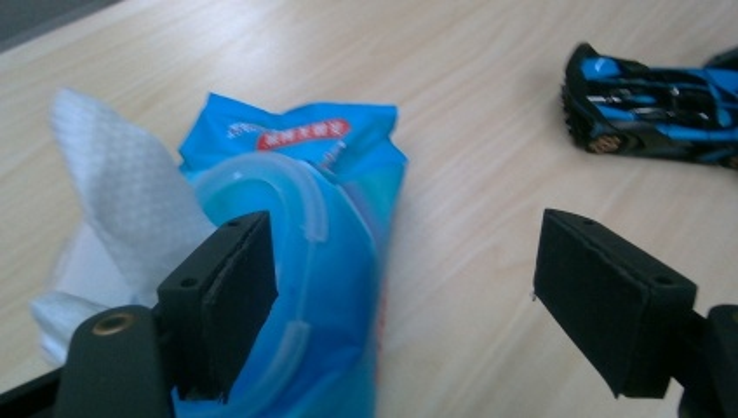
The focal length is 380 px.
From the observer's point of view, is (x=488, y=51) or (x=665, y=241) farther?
(x=488, y=51)

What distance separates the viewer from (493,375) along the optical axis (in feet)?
0.62

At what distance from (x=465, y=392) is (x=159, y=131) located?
0.792 ft

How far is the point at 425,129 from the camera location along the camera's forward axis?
0.26 meters

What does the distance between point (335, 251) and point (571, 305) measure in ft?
0.25

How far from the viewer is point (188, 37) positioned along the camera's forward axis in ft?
0.94

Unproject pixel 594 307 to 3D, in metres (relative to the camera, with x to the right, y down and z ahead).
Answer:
(0.045, 0.020, 0.075)

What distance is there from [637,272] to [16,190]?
0.994 ft

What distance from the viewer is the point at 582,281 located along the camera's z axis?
0.08 metres

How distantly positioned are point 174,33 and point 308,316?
26.8 cm

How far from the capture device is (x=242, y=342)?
80 mm

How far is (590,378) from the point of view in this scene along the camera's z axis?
0.626ft

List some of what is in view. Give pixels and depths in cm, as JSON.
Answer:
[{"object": "wipes pack", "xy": [305, 262], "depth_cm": 13.0}]

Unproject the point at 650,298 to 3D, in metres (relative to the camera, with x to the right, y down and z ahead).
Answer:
(0.046, 0.015, 0.062)

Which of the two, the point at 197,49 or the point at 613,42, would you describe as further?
the point at 613,42

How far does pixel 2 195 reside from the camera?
22.2cm

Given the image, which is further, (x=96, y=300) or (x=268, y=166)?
(x=96, y=300)

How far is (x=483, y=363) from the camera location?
192 millimetres
